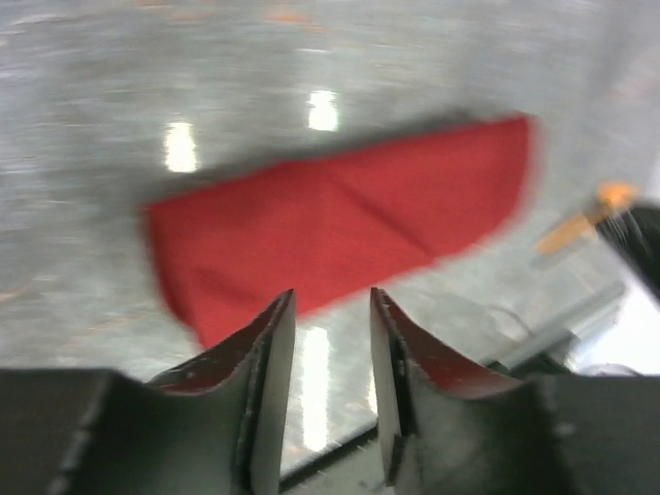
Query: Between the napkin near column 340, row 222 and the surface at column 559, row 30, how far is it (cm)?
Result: ~27.7 centimetres.
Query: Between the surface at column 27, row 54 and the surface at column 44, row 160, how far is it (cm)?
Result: ~3.7 centimetres.
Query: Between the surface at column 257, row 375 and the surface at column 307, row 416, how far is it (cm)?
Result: ~23.3 centimetres.
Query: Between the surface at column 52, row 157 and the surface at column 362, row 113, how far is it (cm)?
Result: ~15.8 centimetres.
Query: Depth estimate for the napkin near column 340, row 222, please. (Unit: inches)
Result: ~8.4 inches.
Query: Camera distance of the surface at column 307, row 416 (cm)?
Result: ~29.6 centimetres.
